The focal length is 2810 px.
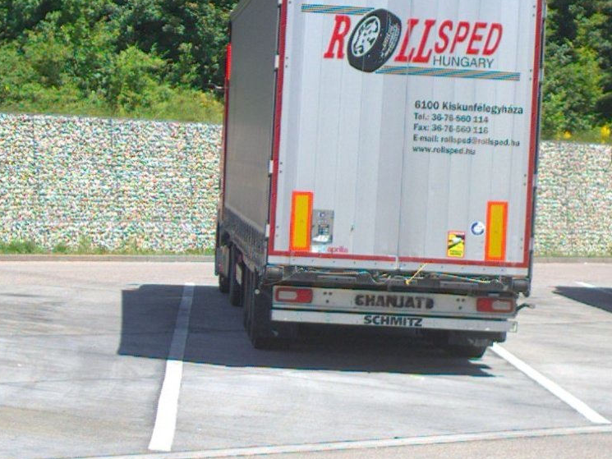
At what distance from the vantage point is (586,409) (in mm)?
23706

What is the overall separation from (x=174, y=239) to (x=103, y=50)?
503 centimetres

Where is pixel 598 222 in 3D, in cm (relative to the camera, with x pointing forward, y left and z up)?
(6482, -670, 16)

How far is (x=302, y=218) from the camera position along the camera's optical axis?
1056 inches

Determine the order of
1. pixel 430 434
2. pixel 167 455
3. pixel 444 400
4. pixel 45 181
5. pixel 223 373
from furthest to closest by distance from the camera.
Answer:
pixel 45 181, pixel 223 373, pixel 444 400, pixel 430 434, pixel 167 455

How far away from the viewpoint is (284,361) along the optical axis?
89.9 ft

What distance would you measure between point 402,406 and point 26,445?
199 inches

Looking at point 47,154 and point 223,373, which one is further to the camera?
point 47,154

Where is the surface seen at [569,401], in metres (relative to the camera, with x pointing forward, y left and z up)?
(24.46, -2.29, -1.48)

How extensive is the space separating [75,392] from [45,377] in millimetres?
1586

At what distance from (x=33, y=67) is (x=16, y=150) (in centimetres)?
386

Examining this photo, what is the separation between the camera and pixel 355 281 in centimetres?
2679

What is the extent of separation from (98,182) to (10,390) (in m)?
31.0

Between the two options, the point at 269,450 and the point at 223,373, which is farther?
the point at 223,373

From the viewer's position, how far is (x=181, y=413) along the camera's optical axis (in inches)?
857

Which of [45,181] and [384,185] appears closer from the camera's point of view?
[384,185]

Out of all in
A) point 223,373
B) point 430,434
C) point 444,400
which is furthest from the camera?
point 223,373

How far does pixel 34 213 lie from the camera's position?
52.5m

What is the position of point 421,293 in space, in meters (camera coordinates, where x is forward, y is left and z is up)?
(26.97, -1.10, -0.61)

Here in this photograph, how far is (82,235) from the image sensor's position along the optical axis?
53098mm

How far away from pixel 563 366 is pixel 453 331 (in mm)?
1688

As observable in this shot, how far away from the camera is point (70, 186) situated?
53149mm

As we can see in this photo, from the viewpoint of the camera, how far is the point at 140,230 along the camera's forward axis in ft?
178
